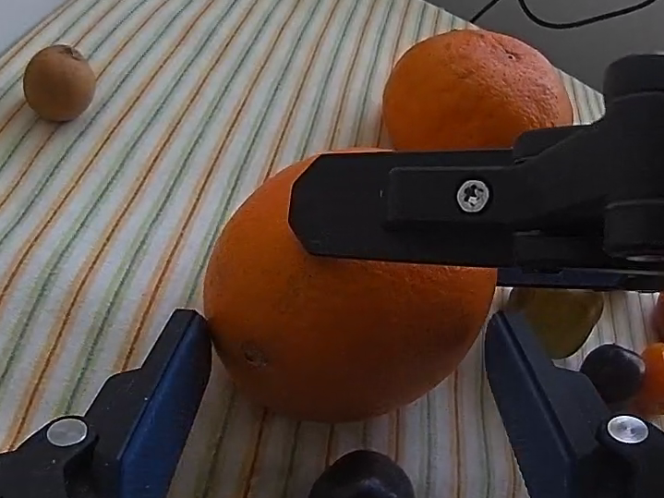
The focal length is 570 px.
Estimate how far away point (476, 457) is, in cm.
14.1
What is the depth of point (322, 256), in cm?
10.3
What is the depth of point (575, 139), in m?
0.06
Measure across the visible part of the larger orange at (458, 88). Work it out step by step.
Actual size ≈ 7.0 cm
Opposite edges: (383, 92), (564, 84)
Size in pixels = √((564 - 383)² + (92 - 84)²) = 181 px
